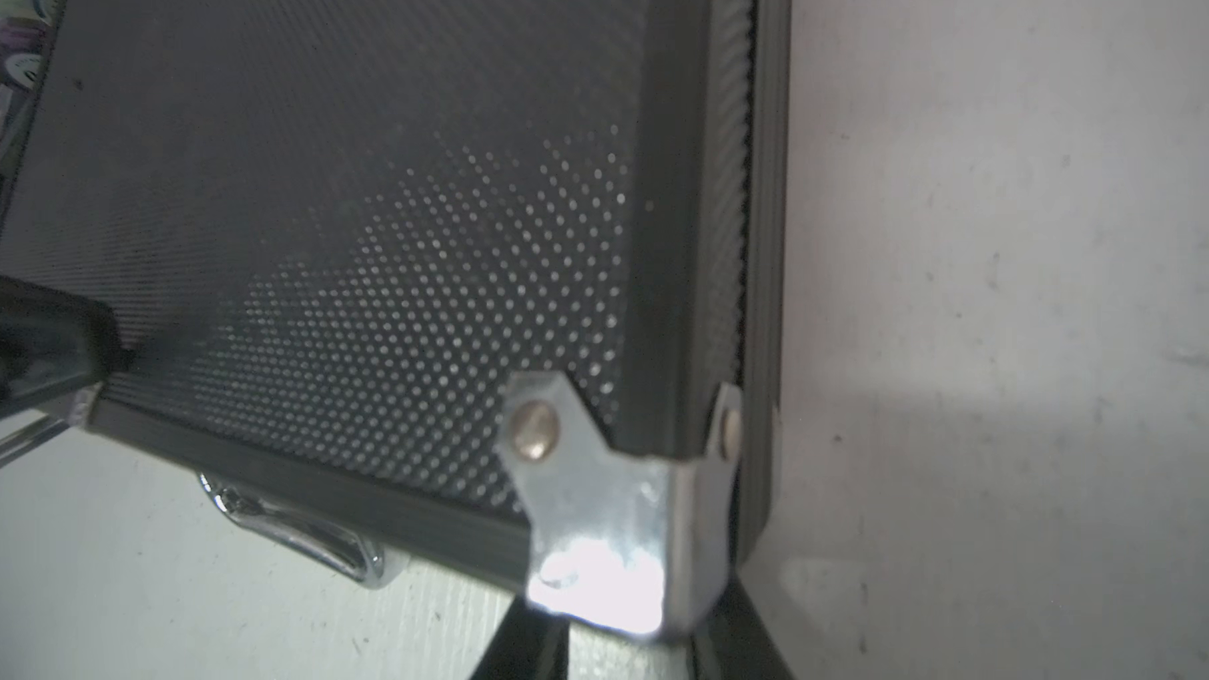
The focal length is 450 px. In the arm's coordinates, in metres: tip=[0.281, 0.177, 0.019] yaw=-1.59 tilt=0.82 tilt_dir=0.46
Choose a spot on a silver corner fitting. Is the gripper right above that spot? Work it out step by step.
Silver corner fitting: pixel (592, 523)
Going straight down, the gripper lands at: (616, 536)
Error right in the picture ≈ 0.021 m, after correcting for the viewing angle (in raw pixels, the point is left of the landing spot)
Error up in the picture ≈ 0.014 m
Picture right, in the arm's axes = (cos(yaw), sin(yaw)) = (cos(-1.59), sin(-1.59)) = (-0.019, -1.000)
Picture up, in the arm's axes = (-sin(yaw), cos(yaw)) = (1.000, -0.019)
Move = error right × picture right + error up × picture up = 0.021 × (-0.019, -1.000) + 0.014 × (1.000, -0.019) = (0.014, -0.021) m
New position = tip + move = (0.281, 0.177) + (0.014, -0.021) = (0.295, 0.156) m
Length of the move = √(0.014² + (-0.021)²) = 0.025 m
Lined up (within 0.02 m)? 0.025 ≥ 0.02, so no
